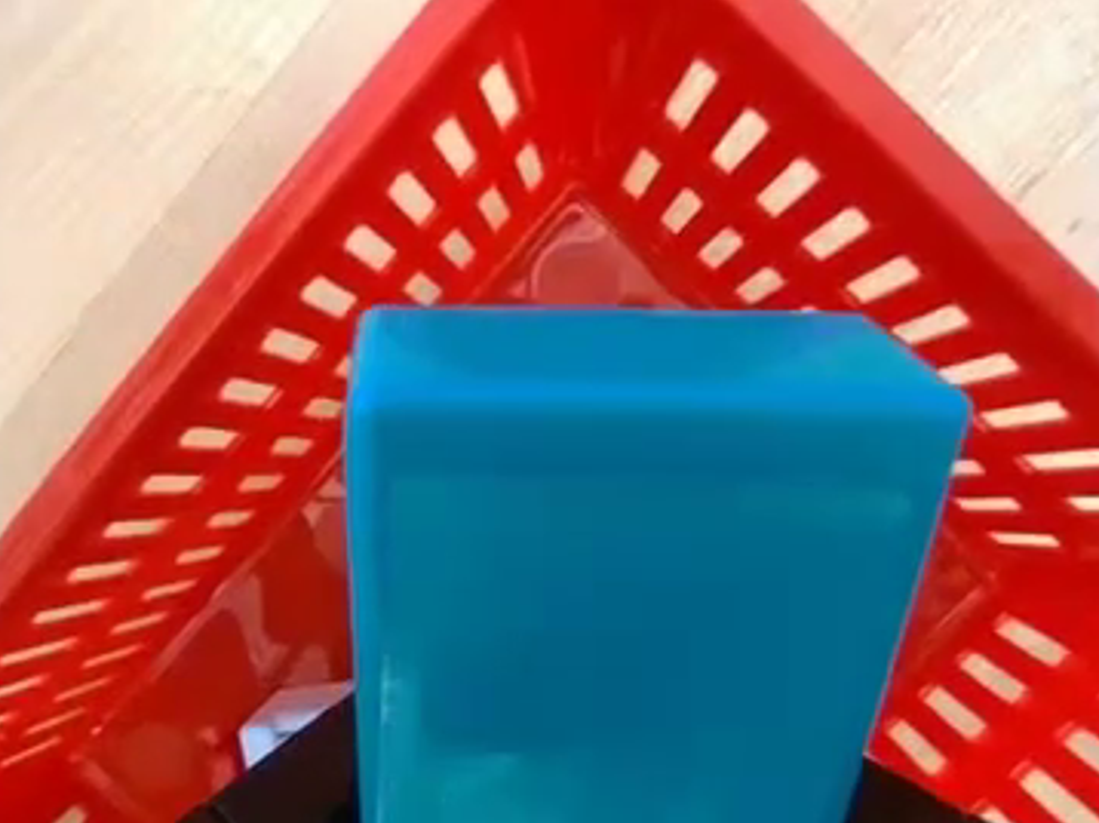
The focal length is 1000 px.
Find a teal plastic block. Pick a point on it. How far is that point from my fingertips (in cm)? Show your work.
Where the fingertips would meet: at (546, 728), depth ≈ 11.0 cm
Teal plastic block: at (646, 480), depth ≈ 5.8 cm
Ahead = object depth − fingertip depth = 5.8 − 11.0 = -5.2 cm
Right of the fingertips ≈ 0.1 cm
Down from the fingertips ≈ -2.3 cm
Distance = √(ahead² + right² + down²) = √((-5.2)² + 0.1² + (-2.3)²) = 5.7 cm
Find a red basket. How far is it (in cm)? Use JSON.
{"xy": [612, 145], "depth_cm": 12.6}
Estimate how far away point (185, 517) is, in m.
0.127
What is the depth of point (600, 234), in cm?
14.3
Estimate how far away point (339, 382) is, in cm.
13.2
